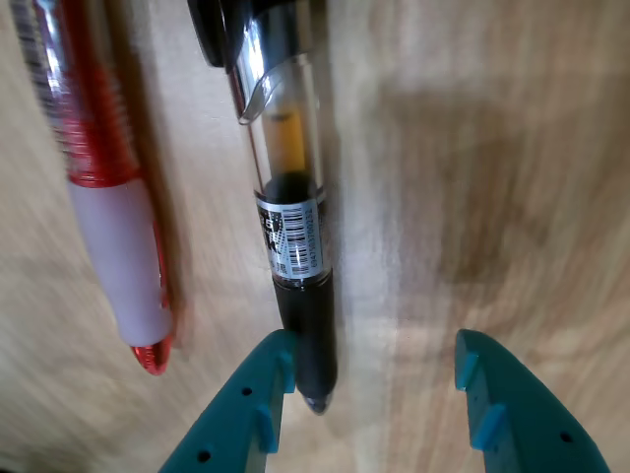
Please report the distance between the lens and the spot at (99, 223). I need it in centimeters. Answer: It's roughly 13.0 cm from the lens.
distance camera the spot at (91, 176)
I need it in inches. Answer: About 4.8 in.
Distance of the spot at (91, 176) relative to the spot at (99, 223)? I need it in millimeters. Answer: About 18 mm apart.
